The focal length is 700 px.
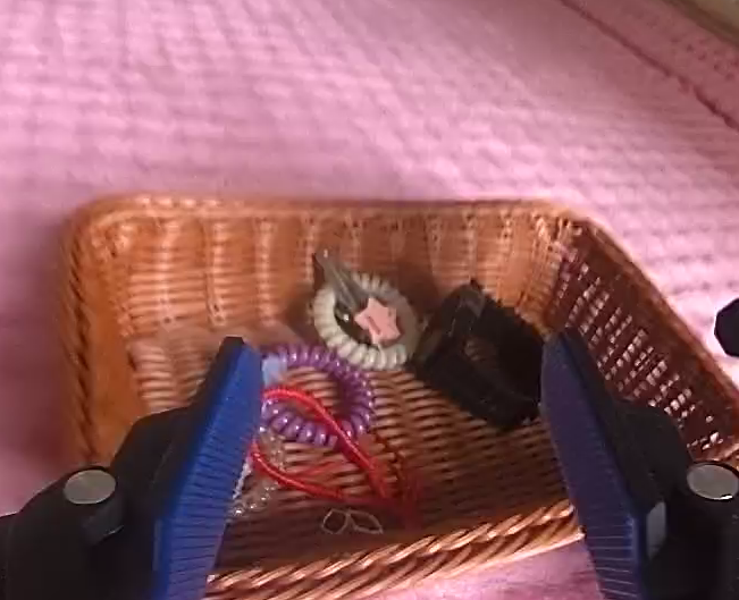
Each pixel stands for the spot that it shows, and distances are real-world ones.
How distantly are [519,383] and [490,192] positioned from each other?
22.8 cm

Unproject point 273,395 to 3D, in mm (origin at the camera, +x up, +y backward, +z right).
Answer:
(-38, -269, -37)

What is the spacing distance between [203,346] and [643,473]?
26.0 cm

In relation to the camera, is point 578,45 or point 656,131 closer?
point 656,131

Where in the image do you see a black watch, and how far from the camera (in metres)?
(477, 358), 0.307 metres

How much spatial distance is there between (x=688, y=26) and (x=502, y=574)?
106.6 centimetres

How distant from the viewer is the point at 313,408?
27.3 centimetres

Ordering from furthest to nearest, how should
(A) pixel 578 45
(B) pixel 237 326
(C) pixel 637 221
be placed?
(A) pixel 578 45 → (C) pixel 637 221 → (B) pixel 237 326

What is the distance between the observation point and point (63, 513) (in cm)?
7.8

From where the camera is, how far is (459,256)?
1.236ft

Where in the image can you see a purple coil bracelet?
(334,387)

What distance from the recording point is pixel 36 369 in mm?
283

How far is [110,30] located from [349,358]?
406mm

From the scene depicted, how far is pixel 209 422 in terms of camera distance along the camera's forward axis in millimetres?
98

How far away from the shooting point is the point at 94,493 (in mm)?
81

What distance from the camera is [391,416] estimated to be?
0.31 meters

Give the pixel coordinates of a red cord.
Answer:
(342,453)

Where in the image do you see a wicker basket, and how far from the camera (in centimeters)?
(678, 370), 32.8 centimeters

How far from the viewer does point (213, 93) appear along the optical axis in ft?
1.67

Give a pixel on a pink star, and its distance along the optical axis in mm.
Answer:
(367, 317), 327 mm

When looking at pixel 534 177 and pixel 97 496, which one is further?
pixel 534 177

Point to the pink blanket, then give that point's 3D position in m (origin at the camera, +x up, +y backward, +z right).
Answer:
(67, 62), at (0.175, -0.484, -0.237)

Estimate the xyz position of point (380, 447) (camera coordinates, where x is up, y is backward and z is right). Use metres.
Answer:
(-0.063, -0.293, 0.004)
